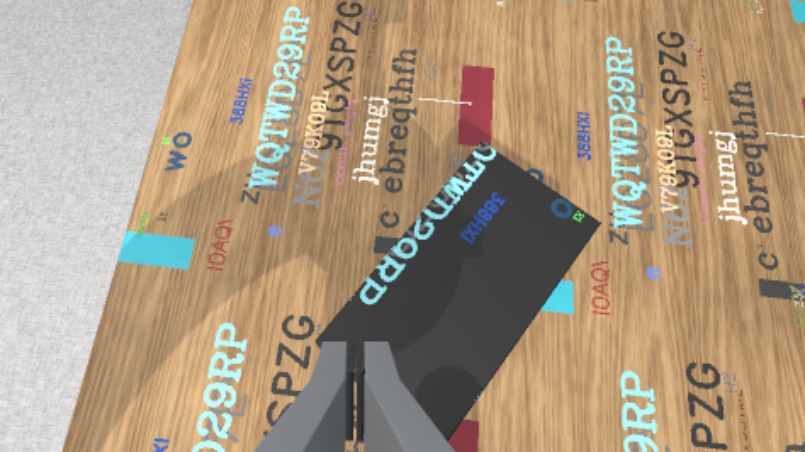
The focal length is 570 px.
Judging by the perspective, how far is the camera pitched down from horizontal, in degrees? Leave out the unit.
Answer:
71
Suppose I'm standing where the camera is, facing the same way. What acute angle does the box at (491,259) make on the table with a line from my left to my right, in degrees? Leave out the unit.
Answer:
52
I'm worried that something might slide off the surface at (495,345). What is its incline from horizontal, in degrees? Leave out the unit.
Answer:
0
